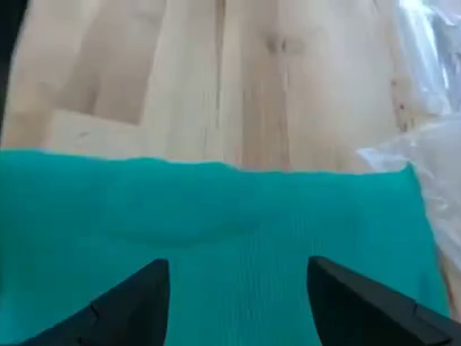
- gripper has to go right for the teal cloth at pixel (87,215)?
= no
- Tell me the distance from the viewpoint to the teal cloth. I need it in millimeters. Leave out the unit.
= 170
